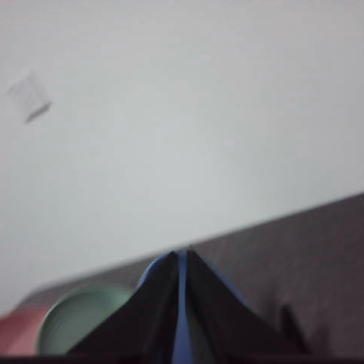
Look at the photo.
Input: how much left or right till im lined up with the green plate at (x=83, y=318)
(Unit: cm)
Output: The lateral offset of the green plate at (x=83, y=318) from the gripper fingertips is 13.1 cm left.
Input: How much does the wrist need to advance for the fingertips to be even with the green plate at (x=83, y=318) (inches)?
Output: Along the tool axis, the green plate at (x=83, y=318) sits beyond the tool tip by 10.3 in.
